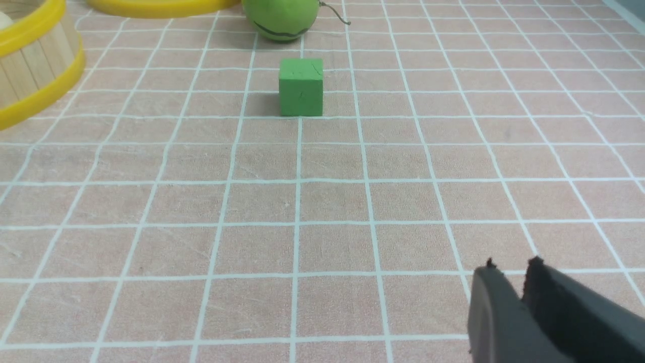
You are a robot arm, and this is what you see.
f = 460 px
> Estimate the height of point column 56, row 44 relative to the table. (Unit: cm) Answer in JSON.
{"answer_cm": 3.9}
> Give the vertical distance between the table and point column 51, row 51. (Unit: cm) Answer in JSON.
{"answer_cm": 3.7}
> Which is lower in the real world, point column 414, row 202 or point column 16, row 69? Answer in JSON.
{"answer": "point column 414, row 202"}
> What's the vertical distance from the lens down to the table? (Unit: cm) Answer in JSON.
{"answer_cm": 21.6}
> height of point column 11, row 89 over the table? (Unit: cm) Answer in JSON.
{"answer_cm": 2.7}
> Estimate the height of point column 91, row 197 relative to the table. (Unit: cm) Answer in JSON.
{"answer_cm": 0.0}
